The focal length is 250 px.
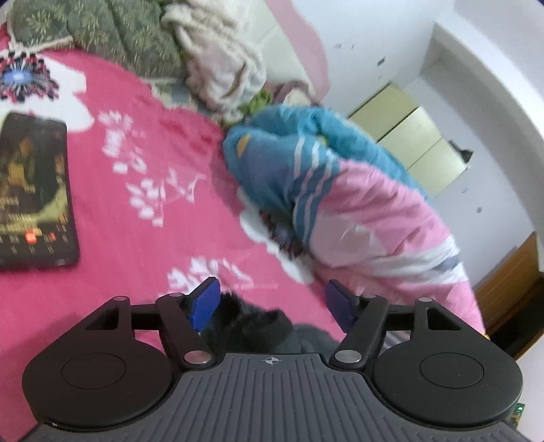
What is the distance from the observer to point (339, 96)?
67.03 inches

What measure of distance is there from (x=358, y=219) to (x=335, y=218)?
3.9cm

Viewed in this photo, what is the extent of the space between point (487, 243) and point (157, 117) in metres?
2.925

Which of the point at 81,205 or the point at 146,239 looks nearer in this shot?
the point at 81,205

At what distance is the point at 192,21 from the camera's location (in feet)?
1.380

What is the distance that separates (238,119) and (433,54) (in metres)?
2.687

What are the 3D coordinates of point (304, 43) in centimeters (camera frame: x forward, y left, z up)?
(95.1, -14.4, 82.5)

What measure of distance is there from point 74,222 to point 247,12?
64.3 centimetres

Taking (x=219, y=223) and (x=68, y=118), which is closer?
(x=68, y=118)

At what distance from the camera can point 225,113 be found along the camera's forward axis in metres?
0.626

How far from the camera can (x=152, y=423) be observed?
0.116 ft

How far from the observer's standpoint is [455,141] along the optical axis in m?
2.071

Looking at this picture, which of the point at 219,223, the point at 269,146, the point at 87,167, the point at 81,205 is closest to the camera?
the point at 81,205

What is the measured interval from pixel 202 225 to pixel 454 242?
0.493m

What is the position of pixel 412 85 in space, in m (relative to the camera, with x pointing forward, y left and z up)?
(2.220, -1.558, 1.528)

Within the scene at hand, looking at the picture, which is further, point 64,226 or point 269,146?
point 269,146

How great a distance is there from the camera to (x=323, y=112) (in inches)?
20.79

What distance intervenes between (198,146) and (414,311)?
471 millimetres

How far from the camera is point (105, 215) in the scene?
0.179 m

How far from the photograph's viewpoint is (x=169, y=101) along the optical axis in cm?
46.8

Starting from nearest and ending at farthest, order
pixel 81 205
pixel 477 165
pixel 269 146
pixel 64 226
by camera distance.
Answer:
pixel 64 226
pixel 81 205
pixel 269 146
pixel 477 165

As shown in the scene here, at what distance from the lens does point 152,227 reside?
8.75 inches

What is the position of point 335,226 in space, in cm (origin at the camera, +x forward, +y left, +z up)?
(41.6, -10.5, -0.6)
